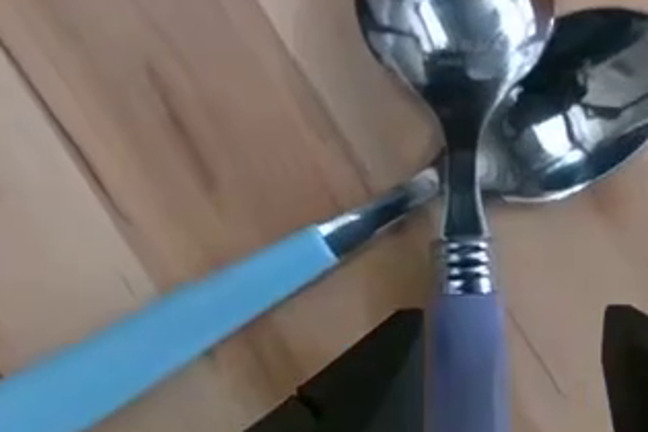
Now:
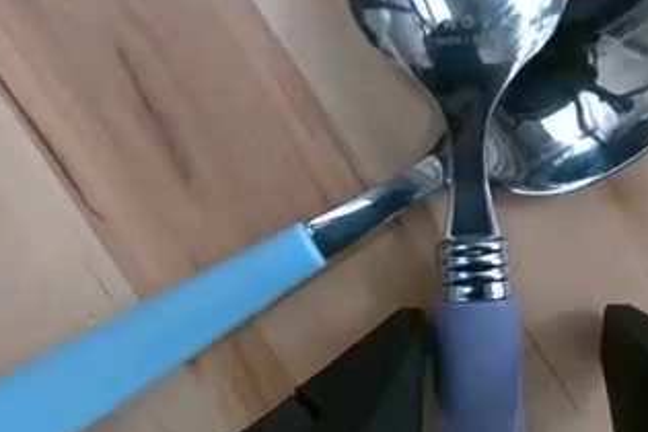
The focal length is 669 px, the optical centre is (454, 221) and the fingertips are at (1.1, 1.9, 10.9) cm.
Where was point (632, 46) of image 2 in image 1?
[617, 67]
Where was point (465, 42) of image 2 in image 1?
[460, 63]
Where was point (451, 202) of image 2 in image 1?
[445, 206]
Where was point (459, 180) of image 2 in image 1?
[453, 185]
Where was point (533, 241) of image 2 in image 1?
[524, 245]
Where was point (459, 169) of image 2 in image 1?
[453, 175]
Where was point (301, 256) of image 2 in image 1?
[315, 254]
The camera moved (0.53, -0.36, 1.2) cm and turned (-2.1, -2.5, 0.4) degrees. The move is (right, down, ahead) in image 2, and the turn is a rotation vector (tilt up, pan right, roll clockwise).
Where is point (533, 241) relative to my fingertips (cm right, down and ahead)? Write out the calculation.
Same point in image 1: (524, 245)
Lens distortion: small
Corrected for the turn = (524, 245) rotated by (2.1, 2.5, -0.4) degrees = (554, 220)
Shift in x = 554 − 533 = 21 px
Pixels from centre = 554 − 454 = 100 px
Depth = (focal length × move right − pixels from centre × move ahead) / shift = (669 × 0.53 − 100 × 1.2) / 21 = (354.57 − 120) / 21 = 234.57 / 21 = 11.2 cm
Right of the camera = (x − centre x) × depth / focal length = (533 − 454) × 11.2 / 669 = 1.3 cm
Down from the camera = (y − centre y) × depth / focal length = (241 − 221) × 11.2 / 669 = 0.3 cm
Offset = (right, down, depth) − fingertips = (1.3, 0.3, 11.2) − (1.1, 1.9, 10.9) = (0.2, -1.6, 0.3) cm
Is that point where the fingertips would close? maybe
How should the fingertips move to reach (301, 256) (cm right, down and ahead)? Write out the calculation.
Same point in image 1: (315, 254)
Lens distortion: small
Corrected for the turn = (315, 254) rotated by (2.1, 2.5, -0.4) degrees = (345, 230)
Shift in x = 345 − 301 = 44 px
Pixels from centre = 345 − 454 = -109 px
Depth = (focal length × move right − pixels from centre × move ahead) / shift = (669 × 0.53 − (-109) × 1.2) / 44 = (354.57 − (-130.8)) / 44 = 485.37 / 44 = 11.0 cm
Right of the camera = (x − centre x) × depth / focal length = (301 − 454) × 11.0 / 669 = -2.5 cm
Down from the camera = (y − centre y) × depth / focal length = (256 − 221) × 11.0 / 669 = 0.6 cm
Offset = (right, down, depth) − fingertips = (-2.5, 0.6, 11.0) − (1.1, 1.9, 10.9) = (-3.6, -1.3, 0.1) cm
Is that point where the fingertips would close? maybe
